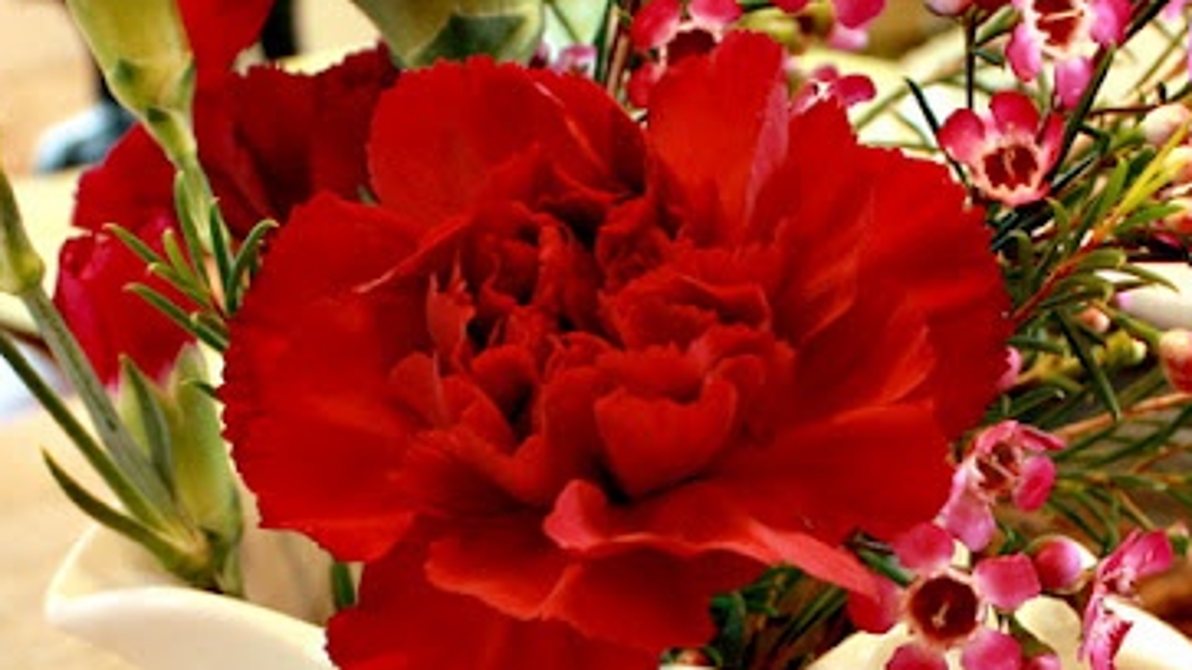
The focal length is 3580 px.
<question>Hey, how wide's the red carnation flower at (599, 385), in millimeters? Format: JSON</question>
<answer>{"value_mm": 66}</answer>
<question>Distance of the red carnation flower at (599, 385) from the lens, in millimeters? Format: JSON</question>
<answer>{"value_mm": 320}</answer>
